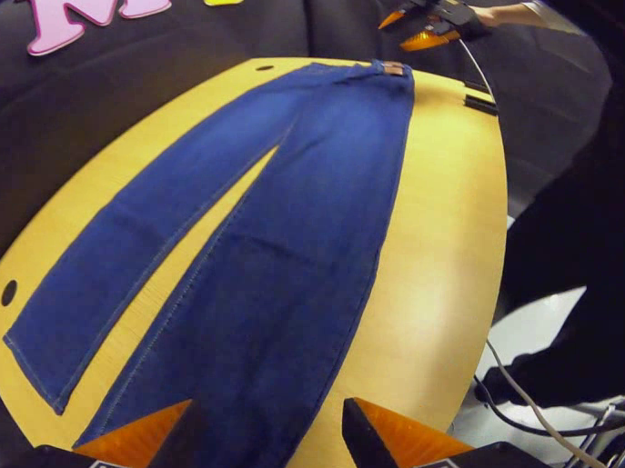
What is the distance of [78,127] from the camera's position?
0.401m

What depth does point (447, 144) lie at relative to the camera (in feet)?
1.295

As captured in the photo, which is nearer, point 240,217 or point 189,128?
point 240,217

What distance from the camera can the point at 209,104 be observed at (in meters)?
0.539

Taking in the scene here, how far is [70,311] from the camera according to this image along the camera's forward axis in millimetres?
227

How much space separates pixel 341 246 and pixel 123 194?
12.41 inches

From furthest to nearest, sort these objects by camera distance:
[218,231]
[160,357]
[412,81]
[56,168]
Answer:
[412,81] > [56,168] > [218,231] > [160,357]

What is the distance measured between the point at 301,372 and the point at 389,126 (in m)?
0.406

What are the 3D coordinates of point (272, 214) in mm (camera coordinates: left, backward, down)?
(41, -302, -24)

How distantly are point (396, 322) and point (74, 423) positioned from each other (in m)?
0.326

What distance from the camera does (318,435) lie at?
0.162 m

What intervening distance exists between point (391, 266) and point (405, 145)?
22.7 cm

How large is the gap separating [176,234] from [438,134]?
412mm

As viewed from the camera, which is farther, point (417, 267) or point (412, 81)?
point (412, 81)

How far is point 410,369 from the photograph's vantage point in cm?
19.6

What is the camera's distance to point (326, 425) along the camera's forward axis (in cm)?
16.7

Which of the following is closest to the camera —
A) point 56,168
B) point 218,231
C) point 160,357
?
point 160,357

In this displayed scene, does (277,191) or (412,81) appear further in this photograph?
(412,81)

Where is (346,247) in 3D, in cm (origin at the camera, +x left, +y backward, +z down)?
(-3.2, -27.4, 1.4)

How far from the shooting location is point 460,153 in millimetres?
380

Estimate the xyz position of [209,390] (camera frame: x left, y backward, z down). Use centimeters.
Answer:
(7.6, -18.1, 13.4)

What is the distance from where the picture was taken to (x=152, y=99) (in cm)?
54.4

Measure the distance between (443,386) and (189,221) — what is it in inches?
12.22
